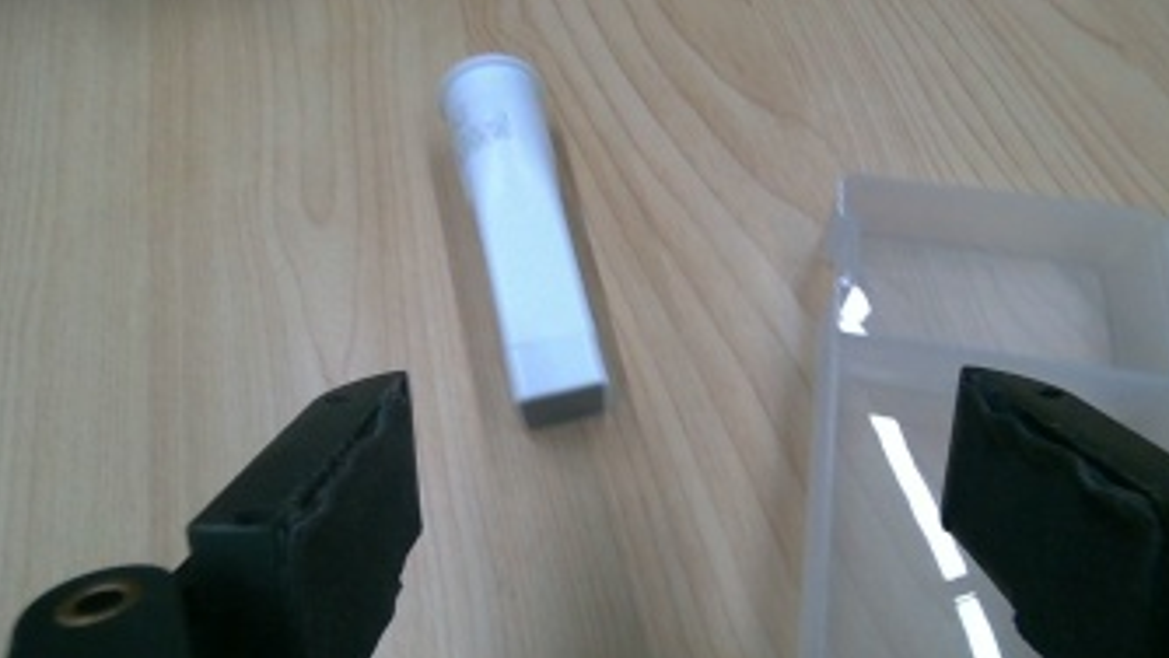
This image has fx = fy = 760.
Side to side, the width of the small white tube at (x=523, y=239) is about 0.019 m.
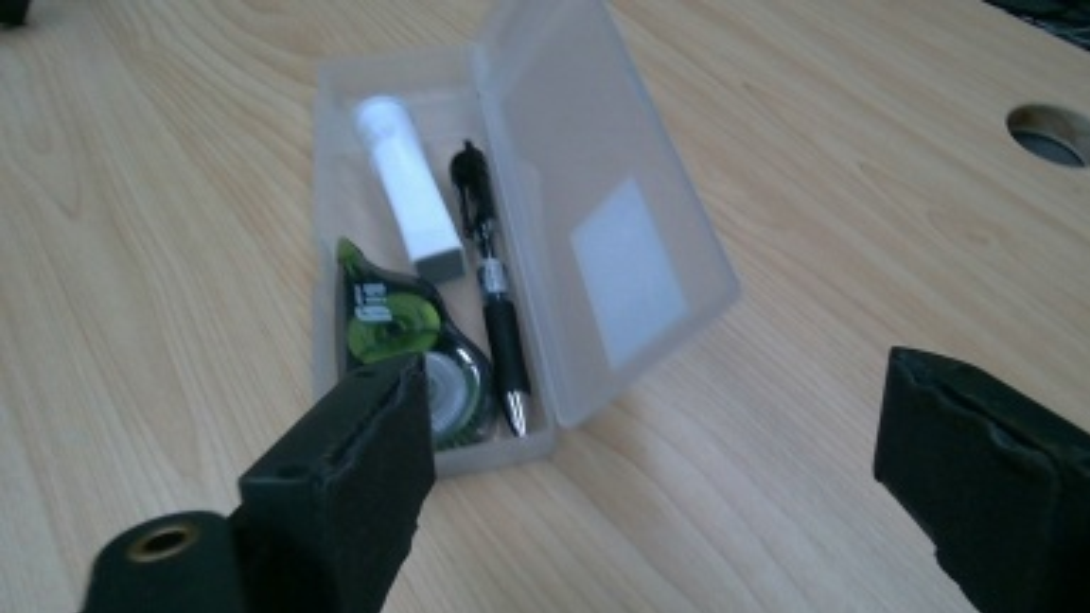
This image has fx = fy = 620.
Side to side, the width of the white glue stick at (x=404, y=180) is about 0.018 m.
